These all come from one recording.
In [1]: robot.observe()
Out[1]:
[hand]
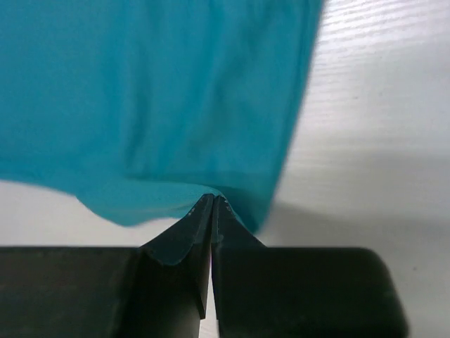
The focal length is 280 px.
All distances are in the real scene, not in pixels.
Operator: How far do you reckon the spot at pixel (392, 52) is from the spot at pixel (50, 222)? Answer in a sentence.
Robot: That's roughly 367 millimeters.
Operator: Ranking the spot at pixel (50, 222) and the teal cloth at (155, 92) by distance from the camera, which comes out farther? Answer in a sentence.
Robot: The spot at pixel (50, 222) lies farther out.
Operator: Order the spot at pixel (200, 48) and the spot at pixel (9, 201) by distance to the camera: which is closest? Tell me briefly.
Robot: The spot at pixel (200, 48), it seems.
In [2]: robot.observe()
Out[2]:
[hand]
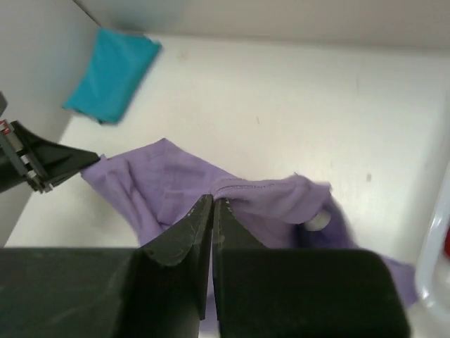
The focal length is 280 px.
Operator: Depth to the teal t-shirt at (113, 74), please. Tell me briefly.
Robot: About 710 millimeters.
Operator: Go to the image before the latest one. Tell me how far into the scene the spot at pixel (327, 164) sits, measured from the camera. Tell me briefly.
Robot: Roughly 163 millimeters.
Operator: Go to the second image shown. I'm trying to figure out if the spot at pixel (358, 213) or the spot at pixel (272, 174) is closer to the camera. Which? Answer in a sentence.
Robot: The spot at pixel (358, 213) is nearer the lens.
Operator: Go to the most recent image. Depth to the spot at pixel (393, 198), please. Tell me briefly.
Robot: Approximately 392 millimeters.
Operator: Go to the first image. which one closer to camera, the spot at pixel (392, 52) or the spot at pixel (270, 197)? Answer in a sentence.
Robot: The spot at pixel (392, 52) is in front.
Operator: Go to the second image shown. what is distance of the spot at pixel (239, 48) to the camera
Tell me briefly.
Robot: Estimated at 600 millimeters.
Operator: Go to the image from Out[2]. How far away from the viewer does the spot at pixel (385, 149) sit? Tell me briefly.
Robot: 418 millimeters, roughly.
